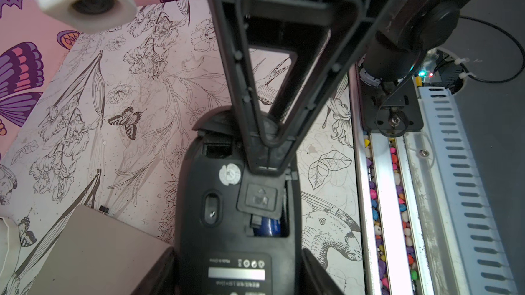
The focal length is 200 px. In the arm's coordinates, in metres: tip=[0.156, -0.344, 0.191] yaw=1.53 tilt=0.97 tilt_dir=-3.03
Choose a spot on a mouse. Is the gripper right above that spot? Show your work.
Mouse: at (227, 236)
Where the gripper would land: (238, 259)
Gap right in the image ≈ 0.001 m
Gap up in the image ≈ 0.007 m
Image right, in the arm's axes = (cos(yaw), sin(yaw)) = (cos(1.53), sin(1.53)) = (0.041, 0.999)
Image up, in the arm's axes = (-sin(yaw), cos(yaw)) = (-0.999, 0.041)
Move = gap right × image right + gap up × image up = 0.001 × (0.041, 0.999) + 0.007 × (-0.999, 0.041) = (-0.007, 0.001) m
Target = tip + move = (0.156, -0.344) + (-0.007, 0.001) = (0.149, -0.343) m
Length of the move = √((-0.007)² + 0.001²) = 0.007 m
Lined up (within 0.02 m)? 0.007 < 0.02, so yes
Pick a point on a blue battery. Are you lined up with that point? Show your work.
Blue battery: at (267, 228)
Where the gripper would land: (238, 259)
Gap right in the image ≈ 0.017 m
Gap up in the image ≈ 0.010 m
Image right, in the arm's axes = (cos(yaw), sin(yaw)) = (cos(1.53), sin(1.53)) = (0.041, 0.999)
Image up, in the arm's axes = (-sin(yaw), cos(yaw)) = (-0.999, 0.041)
Move = gap right × image right + gap up × image up = 0.017 × (0.041, 0.999) + 0.010 × (-0.999, 0.041) = (-0.009, 0.017) m
Target = tip + move = (0.156, -0.344) + (-0.009, 0.017) = (0.147, -0.327) m
Length of the move = √((-0.009)² + 0.017²) = 0.019 m
Lined up (within 0.02 m)? 0.019 < 0.02, so yes
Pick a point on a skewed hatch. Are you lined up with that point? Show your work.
Skewed hatch: at (259, 197)
Where the gripper would land: (238, 259)
Gap right in the image ≈ 0.014 m
Gap up in the image ≈ 0.022 m
Image right, in the arm's axes = (cos(yaw), sin(yaw)) = (cos(1.53), sin(1.53)) = (0.041, 0.999)
Image up, in the arm's axes = (-sin(yaw), cos(yaw)) = (-0.999, 0.041)
Move = gap right × image right + gap up × image up = 0.014 × (0.041, 0.999) + 0.022 × (-0.999, 0.041) = (-0.021, 0.015) m
Target = tip + move = (0.156, -0.344) + (-0.021, 0.015) = (0.135, -0.329) m
Length of the move = √((-0.021)² + 0.015²) = 0.026 m
Lined up (within 0.02 m)? 0.026 ≥ 0.02, so no
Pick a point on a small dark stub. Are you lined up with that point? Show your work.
Small dark stub: at (104, 209)
Where the gripper would land: (238, 259)
Gap right in the image ≈ -0.262 m
Gap up in the image ≈ 0.069 m
Image right, in the arm's axes = (cos(yaw), sin(yaw)) = (cos(1.53), sin(1.53)) = (0.041, 0.999)
Image up, in the arm's axes = (-sin(yaw), cos(yaw)) = (-0.999, 0.041)
Move = gap right × image right + gap up × image up = -0.262 × (0.041, 0.999) + 0.069 × (-0.999, 0.041) = (-0.080, -0.259) m
Target = tip + move = (0.156, -0.344) + (-0.080, -0.259) = (0.076, -0.603) m
Length of the move = √((-0.080)² + (-0.259)²) = 0.271 m
Lined up (within 0.02 m)? 0.271 ≥ 0.02, so no
